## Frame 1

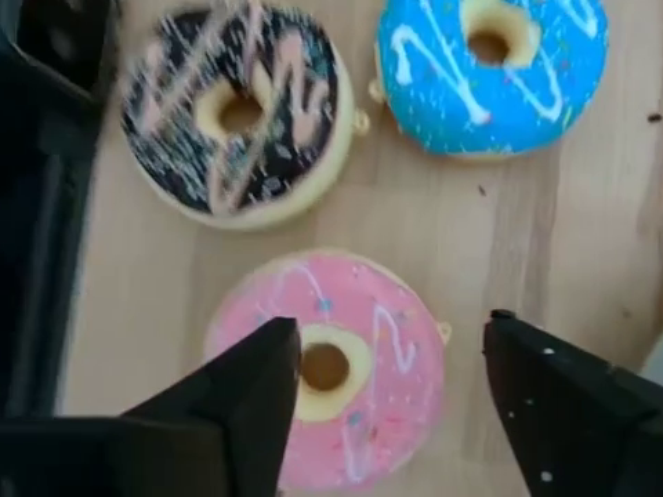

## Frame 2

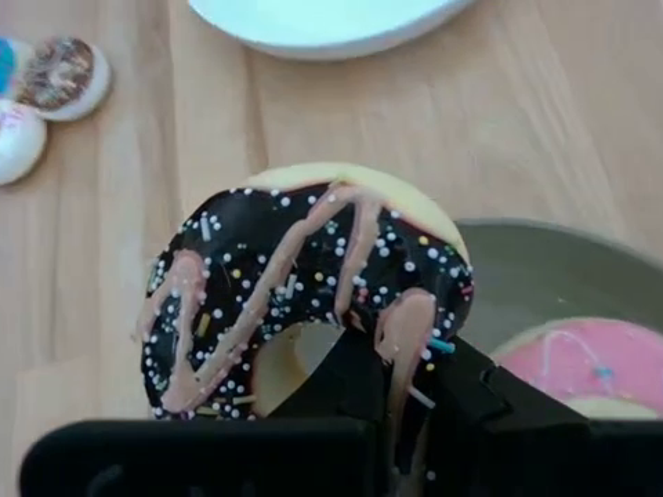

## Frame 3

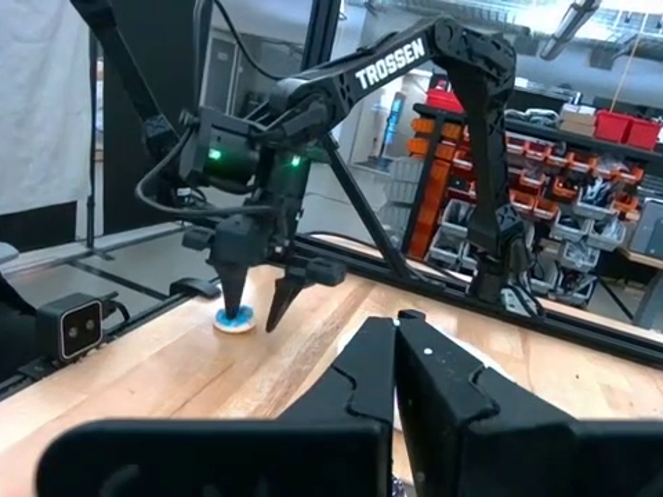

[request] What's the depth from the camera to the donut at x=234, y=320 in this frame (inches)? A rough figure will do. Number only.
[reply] 20
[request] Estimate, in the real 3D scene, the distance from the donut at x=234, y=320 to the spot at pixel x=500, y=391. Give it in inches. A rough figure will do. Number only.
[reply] 18
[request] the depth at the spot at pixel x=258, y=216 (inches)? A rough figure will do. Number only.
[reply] 18
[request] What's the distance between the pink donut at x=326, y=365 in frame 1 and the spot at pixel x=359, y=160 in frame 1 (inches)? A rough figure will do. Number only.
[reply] 3
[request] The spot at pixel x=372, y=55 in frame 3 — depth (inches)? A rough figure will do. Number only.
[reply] 19
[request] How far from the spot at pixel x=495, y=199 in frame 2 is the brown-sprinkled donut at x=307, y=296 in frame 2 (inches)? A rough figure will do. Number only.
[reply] 5
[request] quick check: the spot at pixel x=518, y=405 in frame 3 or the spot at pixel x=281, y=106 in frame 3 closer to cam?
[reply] spot at pixel x=518, y=405 in frame 3
